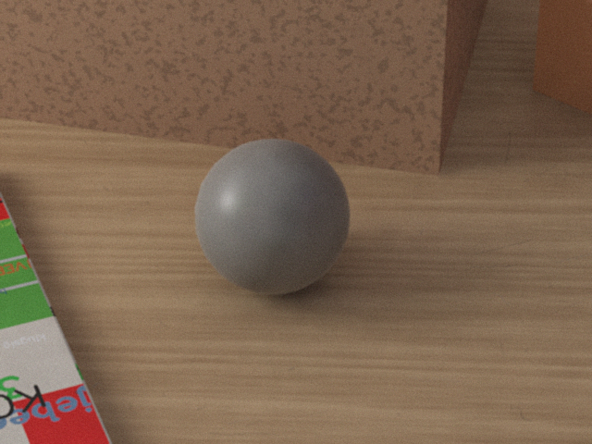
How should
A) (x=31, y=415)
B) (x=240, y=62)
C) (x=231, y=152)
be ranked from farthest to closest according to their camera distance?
(x=240, y=62)
(x=231, y=152)
(x=31, y=415)

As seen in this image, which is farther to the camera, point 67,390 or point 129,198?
point 129,198

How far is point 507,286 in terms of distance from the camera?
30.71 inches

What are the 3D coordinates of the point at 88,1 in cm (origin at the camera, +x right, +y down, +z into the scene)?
(-8.1, -8.6, 81.6)

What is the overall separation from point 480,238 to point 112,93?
160mm

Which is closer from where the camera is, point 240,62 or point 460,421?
point 460,421

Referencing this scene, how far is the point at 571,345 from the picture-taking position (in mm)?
755

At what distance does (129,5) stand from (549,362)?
21.5 centimetres

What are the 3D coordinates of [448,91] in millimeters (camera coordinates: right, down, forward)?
(60, -51, 823)

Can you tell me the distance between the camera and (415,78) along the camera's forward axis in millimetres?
805

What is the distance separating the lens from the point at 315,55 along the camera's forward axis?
2.653ft

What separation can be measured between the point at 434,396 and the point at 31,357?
141 mm

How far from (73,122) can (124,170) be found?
3.7 centimetres

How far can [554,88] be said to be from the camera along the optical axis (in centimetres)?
86.7

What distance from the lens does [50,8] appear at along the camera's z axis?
823 millimetres

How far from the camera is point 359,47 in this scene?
802mm

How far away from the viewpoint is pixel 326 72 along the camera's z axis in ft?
2.665
